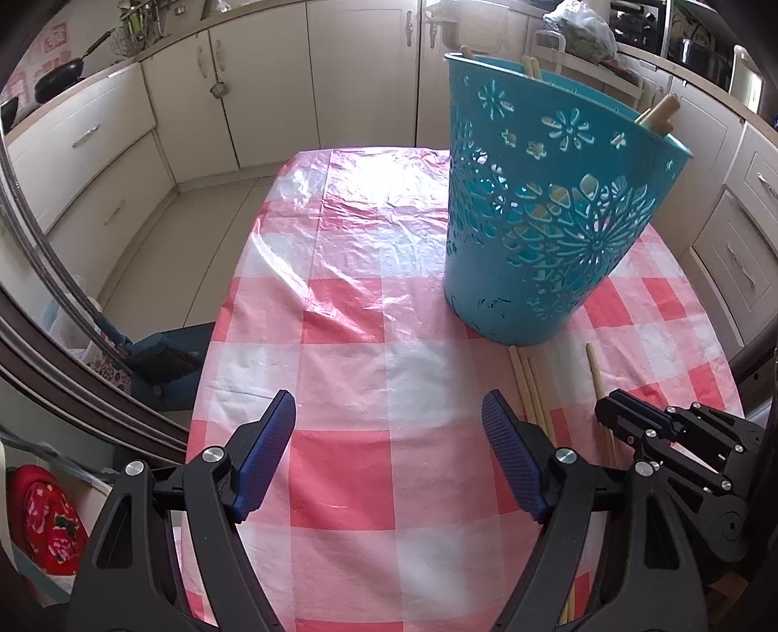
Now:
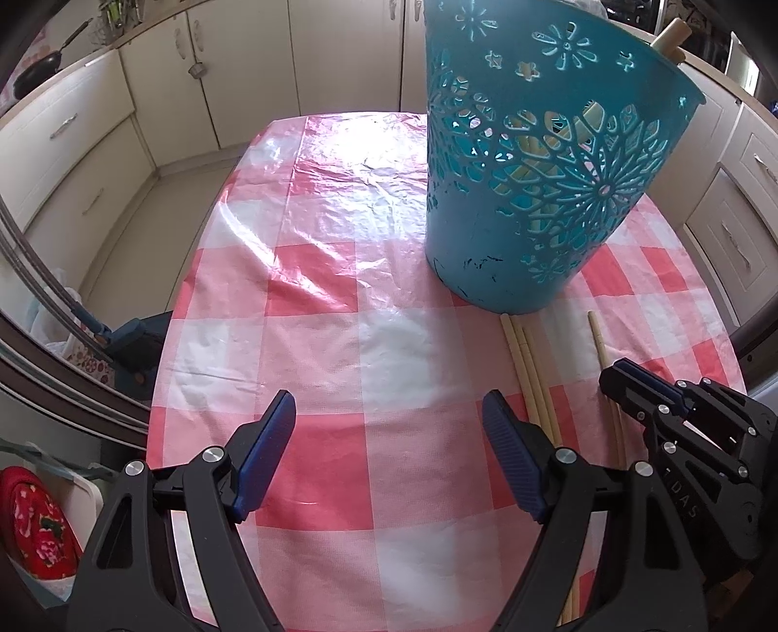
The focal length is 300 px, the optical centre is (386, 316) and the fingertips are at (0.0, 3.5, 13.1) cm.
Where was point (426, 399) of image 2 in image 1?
[443, 419]
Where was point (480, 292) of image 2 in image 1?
[491, 327]
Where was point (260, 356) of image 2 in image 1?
[297, 378]
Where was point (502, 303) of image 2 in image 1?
[510, 337]
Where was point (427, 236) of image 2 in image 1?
[446, 275]
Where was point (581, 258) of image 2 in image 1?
[580, 298]
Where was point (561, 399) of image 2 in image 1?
[560, 420]
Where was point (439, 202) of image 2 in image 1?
[458, 249]
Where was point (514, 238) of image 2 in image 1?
[521, 284]
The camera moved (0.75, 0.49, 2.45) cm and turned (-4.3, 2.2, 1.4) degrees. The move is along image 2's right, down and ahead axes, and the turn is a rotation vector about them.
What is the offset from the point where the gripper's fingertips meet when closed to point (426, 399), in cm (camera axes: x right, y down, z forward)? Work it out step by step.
Same point in image 1: (443, 419)
Lens distortion: small
Without the rotation = (443, 419) rotated by (4.3, -2.2, -1.4) degrees = (432, 393)
Shift in x = 432 - 426 = 6 px, too small to triangulate
Estimated depth ≈ 14.1 cm
Right of the camera ≈ 1.9 cm
Down from the camera ≈ 4.1 cm
Offset = (right, down, depth) - fingertips = (1.9, 4.1, 14.1) - (0.0, 3.5, 13.1) = (1.9, 0.6, 1.0) cm
If I closed now, would that point be between the fingertips? maybe
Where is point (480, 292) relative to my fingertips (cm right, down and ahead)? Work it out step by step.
Same point in image 1: (491, 327)
Lens distortion: too large to triangulate
Estimated depth ≈ 15.9 cm
Right of the camera ≈ 5.2 cm
Down from the camera ≈ -1.3 cm
Offset = (right, down, depth) - fingertips = (5.2, -1.3, 15.9) - (0.0, 3.5, 13.1) = (5.2, -4.8, 2.8) cm
If I closed now, would that point be between the fingertips? no
